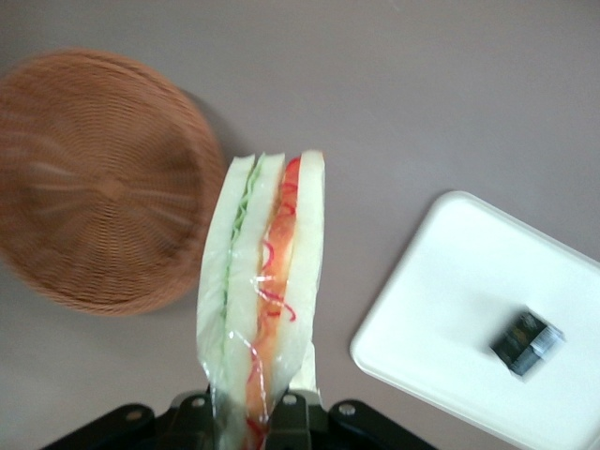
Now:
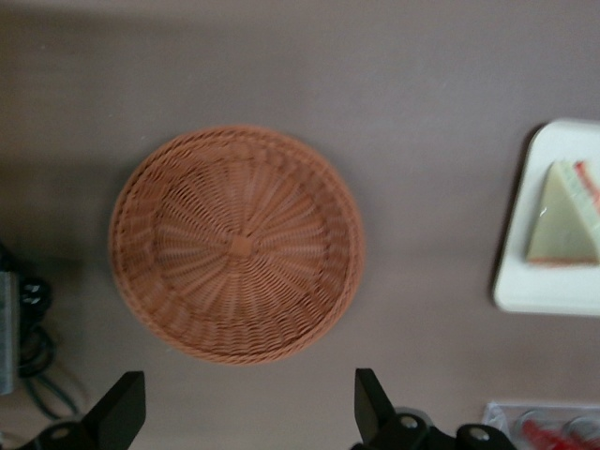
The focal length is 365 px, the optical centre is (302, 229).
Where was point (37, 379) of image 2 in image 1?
out of view
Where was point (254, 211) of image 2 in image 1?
[135, 158]
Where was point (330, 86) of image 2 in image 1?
[254, 68]
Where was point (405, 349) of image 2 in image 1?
hidden
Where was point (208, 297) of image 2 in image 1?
[62, 225]
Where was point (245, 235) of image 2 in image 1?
[118, 178]
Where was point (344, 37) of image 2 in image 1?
[283, 26]
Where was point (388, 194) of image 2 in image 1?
hidden
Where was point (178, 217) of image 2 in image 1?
[59, 132]
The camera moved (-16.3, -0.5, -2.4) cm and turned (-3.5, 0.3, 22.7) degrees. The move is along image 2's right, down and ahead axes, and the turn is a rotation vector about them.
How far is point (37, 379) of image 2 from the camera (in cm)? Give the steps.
Match in image 1: out of view, so can't triangulate
Depth ≈ 49.7 cm
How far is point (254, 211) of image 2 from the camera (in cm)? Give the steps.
Match in image 1: (135, 158)
Lens distortion: small
With the camera's turn undone = (135, 158) rotated by (3.5, -0.3, -22.7) degrees = (112, 206)
Disparity in x = 112 - 254 = -142 px
Pixels from centre = 112 - 302 = -190 px
Depth = (focal length × move right - pixels from centre × move ahead) / disparity = (365 × (-16.3) - (-190) × (-2.4)) / (-142) = (-5949.5 - 456) / (-142) = -6405.5 / (-142) = 45.1 cm
